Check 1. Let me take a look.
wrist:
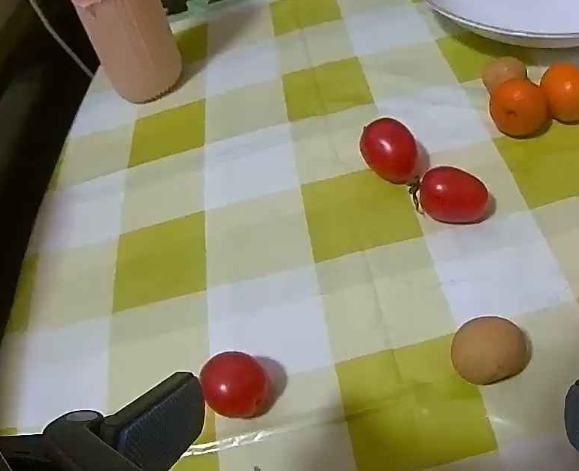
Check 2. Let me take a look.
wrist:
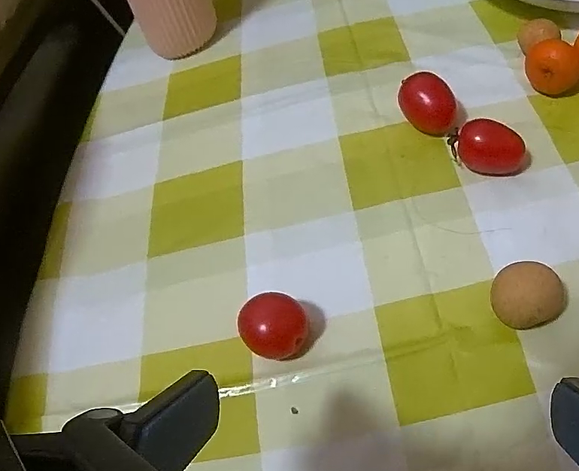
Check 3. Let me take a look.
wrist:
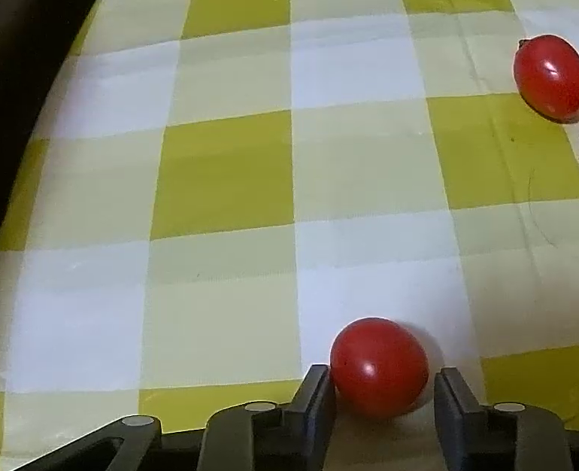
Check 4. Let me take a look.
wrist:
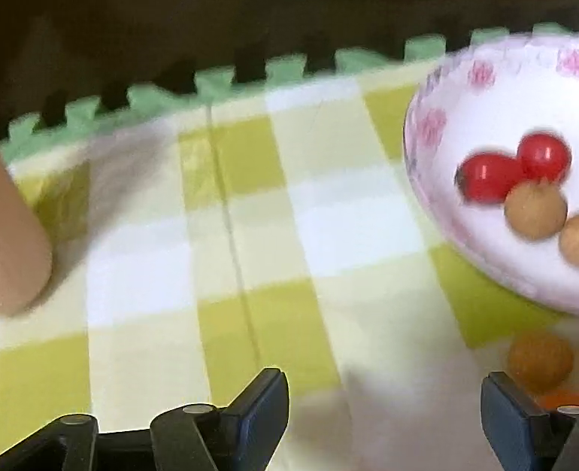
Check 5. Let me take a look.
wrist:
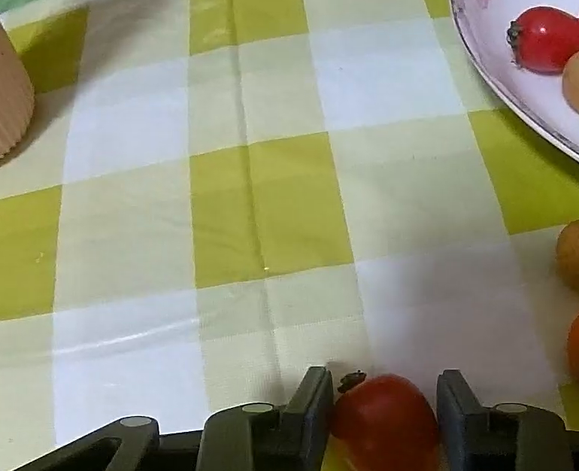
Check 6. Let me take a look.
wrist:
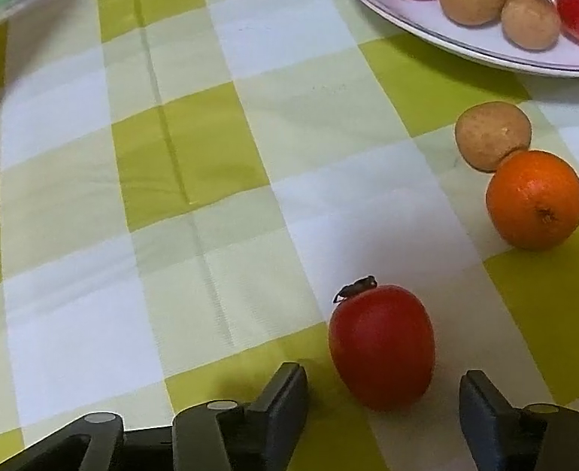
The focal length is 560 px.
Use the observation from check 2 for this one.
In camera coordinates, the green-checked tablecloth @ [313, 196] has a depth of 29.4 cm.
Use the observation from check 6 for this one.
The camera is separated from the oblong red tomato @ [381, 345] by 13.9 cm.
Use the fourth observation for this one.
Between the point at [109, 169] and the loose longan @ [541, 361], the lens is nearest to the loose longan @ [541, 361].
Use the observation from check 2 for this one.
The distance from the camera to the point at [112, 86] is 41.7 cm.
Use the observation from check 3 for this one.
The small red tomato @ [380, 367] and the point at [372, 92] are 13.2 cm apart.
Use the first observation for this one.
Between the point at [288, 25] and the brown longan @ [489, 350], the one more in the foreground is the brown longan @ [489, 350].
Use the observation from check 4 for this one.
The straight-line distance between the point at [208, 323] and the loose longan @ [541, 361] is 14.7 cm.
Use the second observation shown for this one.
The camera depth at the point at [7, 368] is 27.8 cm.
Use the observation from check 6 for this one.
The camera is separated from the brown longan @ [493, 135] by 18.4 cm.
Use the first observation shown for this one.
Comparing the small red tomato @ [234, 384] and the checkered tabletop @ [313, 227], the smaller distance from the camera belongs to the small red tomato.
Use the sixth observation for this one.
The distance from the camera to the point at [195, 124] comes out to 22.6 cm.
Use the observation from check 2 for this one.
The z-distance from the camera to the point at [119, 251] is 30.7 cm.
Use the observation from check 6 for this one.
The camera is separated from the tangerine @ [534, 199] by 16.4 cm.
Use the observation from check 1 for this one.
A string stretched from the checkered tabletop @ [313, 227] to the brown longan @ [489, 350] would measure 12.1 cm.
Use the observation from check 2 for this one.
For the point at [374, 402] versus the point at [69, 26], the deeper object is the point at [69, 26].
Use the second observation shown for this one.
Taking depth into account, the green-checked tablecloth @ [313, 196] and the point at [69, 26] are 32.3 cm apart.
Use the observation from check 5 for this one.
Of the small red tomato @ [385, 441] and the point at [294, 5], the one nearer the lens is the small red tomato @ [385, 441].
